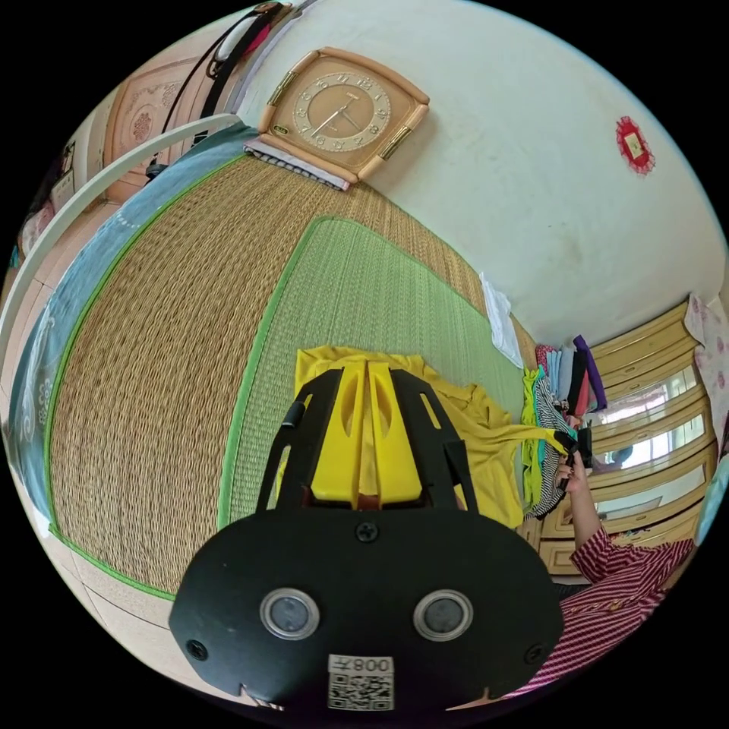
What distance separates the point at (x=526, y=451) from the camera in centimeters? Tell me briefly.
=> Around 79.9 cm.
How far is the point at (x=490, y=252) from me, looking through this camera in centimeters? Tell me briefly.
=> 91.1 cm from the camera.
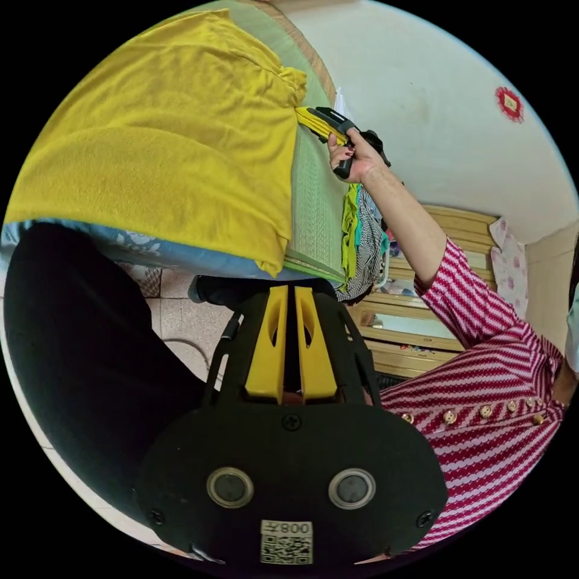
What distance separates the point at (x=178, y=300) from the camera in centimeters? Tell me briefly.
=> Around 69.3 cm.
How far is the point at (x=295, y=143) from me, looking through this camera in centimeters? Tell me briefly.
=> 29.2 cm from the camera.
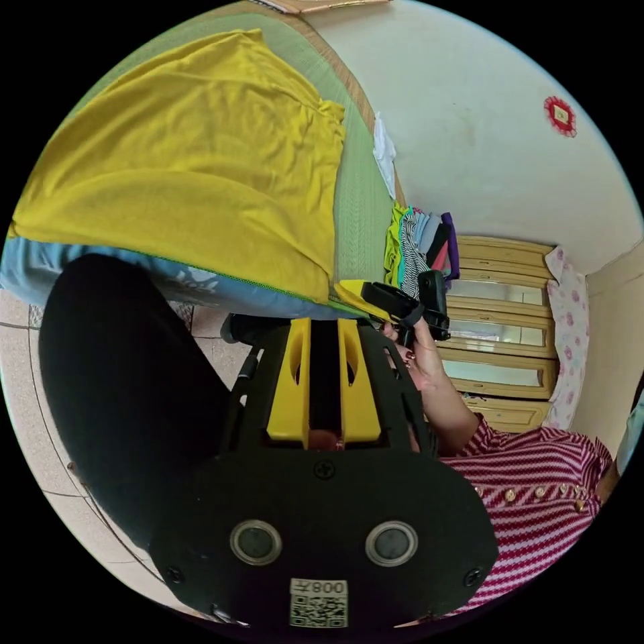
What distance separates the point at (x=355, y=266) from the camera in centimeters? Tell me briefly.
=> Around 49.0 cm.
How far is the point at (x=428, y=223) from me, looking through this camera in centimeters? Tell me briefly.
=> 135.9 cm from the camera.
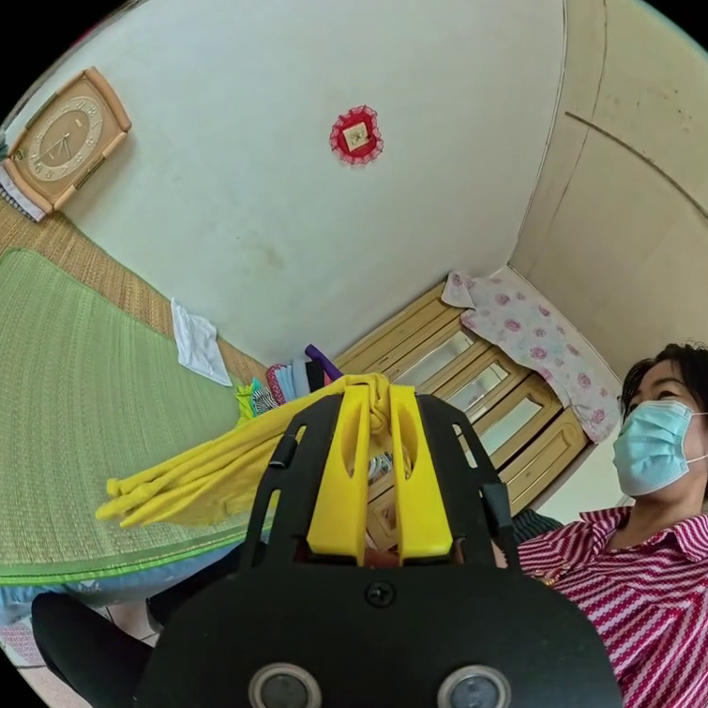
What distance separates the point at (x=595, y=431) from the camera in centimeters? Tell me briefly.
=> Around 167.5 cm.
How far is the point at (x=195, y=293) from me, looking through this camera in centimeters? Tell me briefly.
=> 134.2 cm from the camera.
